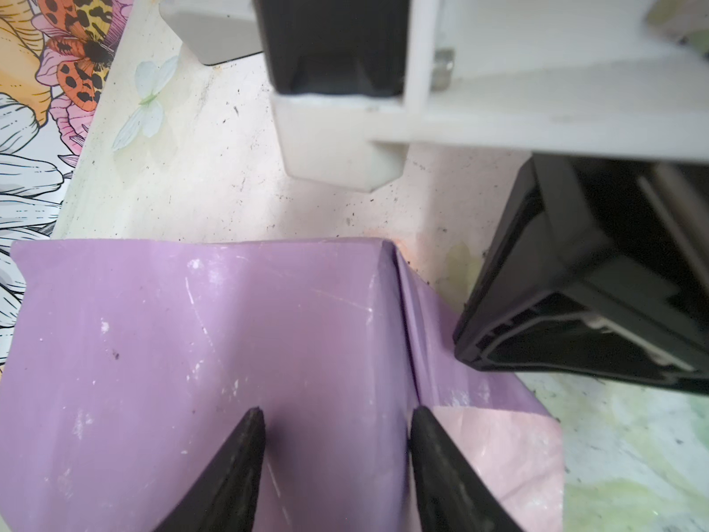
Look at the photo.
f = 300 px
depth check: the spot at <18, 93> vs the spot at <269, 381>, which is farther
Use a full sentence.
Of the spot at <18, 93> and the spot at <269, 381>, the camera is farther from the spot at <18, 93>.
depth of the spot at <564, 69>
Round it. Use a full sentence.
The camera is separated from the spot at <564, 69> by 6 cm.
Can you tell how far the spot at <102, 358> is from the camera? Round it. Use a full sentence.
Seen from the camera, the spot at <102, 358> lies at a depth of 13 cm.
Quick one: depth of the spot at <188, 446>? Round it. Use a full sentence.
The depth at the spot at <188, 446> is 11 cm.
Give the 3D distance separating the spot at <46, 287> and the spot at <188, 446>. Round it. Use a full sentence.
The straight-line distance between the spot at <46, 287> and the spot at <188, 446> is 13 cm.
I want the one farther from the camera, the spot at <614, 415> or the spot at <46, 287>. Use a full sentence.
From the camera's viewpoint, the farther of the spot at <614, 415> and the spot at <46, 287> is the spot at <46, 287>.
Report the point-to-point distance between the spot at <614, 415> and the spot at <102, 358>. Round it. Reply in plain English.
Straight-line distance, the spot at <614, 415> to the spot at <102, 358>: 22 cm.
